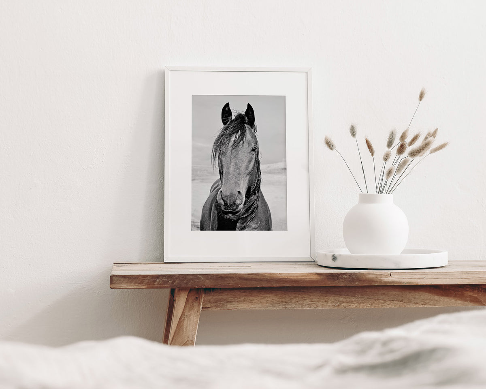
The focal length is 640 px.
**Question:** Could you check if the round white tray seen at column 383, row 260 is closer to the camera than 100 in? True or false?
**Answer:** True.

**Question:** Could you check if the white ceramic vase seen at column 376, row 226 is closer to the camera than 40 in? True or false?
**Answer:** False.

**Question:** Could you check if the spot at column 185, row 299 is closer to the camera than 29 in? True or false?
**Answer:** False.

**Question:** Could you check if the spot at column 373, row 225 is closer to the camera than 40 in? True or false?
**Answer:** False.

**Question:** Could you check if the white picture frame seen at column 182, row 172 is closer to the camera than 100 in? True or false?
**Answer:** True.

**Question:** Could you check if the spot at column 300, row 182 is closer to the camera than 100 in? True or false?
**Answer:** True.

